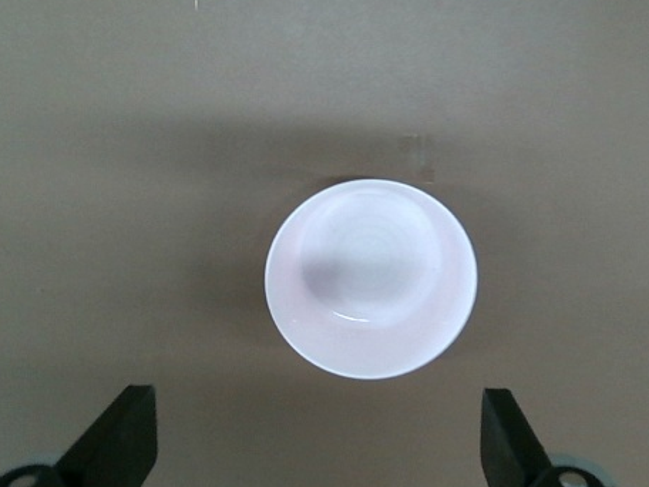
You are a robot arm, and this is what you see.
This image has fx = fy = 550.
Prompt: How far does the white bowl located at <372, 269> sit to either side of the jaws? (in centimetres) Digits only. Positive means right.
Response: 2.0

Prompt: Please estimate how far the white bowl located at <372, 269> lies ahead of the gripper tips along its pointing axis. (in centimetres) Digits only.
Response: 19.1

